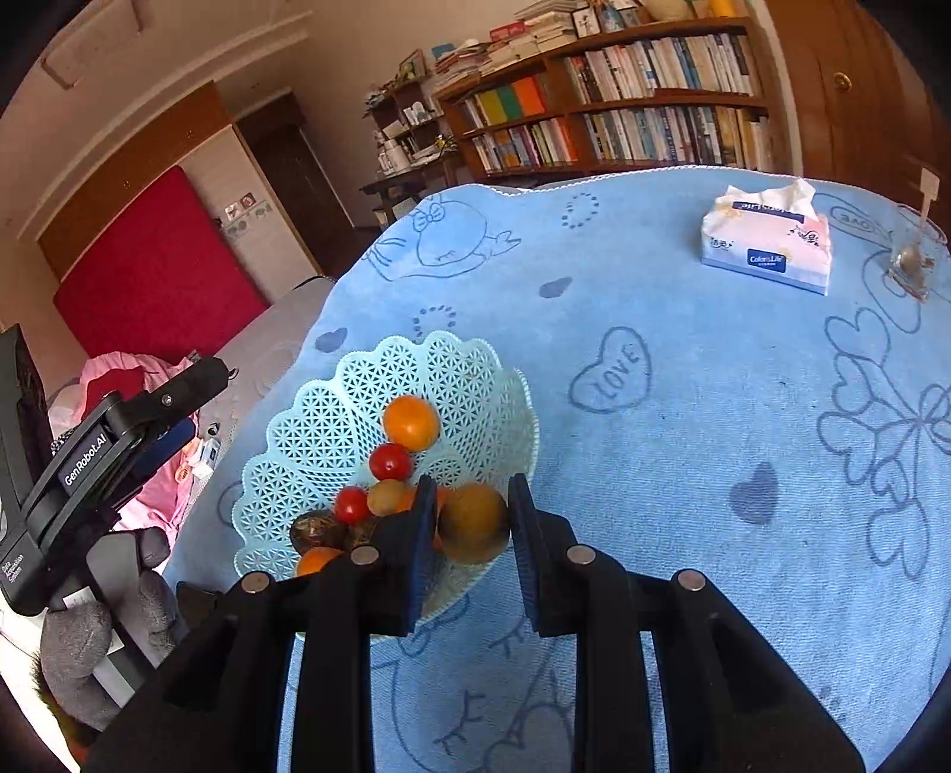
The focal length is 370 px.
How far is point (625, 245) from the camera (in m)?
0.335
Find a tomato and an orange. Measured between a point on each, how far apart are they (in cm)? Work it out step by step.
Tomato: pixel (391, 462), depth ≈ 23.1 cm
Orange: pixel (411, 422), depth ≈ 24.5 cm
Gap in the image plane ≈ 2.8 cm
Depth gap = 24.5 - 23.1 = 1.4 cm
Total distance = √(gap in the image plane² + depth gap²) = √(2.8² + 1.4²) = 3.1 cm
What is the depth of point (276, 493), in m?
0.240
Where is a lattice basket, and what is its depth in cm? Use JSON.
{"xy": [321, 441], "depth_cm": 27.5}
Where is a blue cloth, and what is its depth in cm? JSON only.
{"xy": [748, 430], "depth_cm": 17.1}
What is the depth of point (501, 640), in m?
0.152
